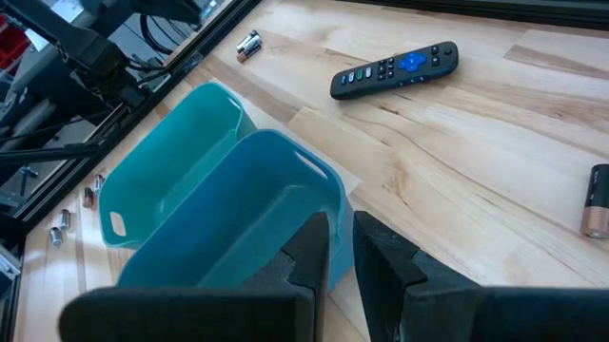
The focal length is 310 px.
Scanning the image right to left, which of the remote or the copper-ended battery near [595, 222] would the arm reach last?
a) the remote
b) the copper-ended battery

a)

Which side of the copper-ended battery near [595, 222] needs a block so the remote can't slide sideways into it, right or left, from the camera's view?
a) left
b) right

a)

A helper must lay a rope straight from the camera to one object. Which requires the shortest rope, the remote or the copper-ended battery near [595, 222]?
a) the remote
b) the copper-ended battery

b)

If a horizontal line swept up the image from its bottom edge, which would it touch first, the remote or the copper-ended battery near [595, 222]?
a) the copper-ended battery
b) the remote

a)

